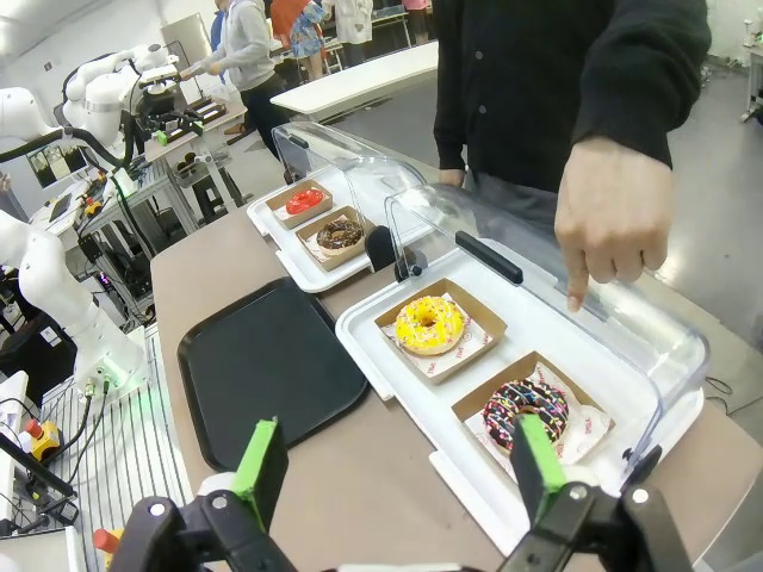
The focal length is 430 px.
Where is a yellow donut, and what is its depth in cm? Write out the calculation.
Pixel: (430, 324)
Endpoints: (396, 325), (464, 325)
Apparent size = 464 − 396 = 68 px
Actual size ≈ 9.2 cm
Depth = focal length × actual size ÷ apparent size = 430 × 9.2 ÷ 68 = 58.2 cm
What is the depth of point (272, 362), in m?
0.643
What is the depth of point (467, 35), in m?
0.600
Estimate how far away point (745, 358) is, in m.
1.217
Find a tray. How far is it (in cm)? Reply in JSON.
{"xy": [541, 330], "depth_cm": 55.6}
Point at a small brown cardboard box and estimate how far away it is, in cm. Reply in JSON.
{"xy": [444, 286], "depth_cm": 63.7}
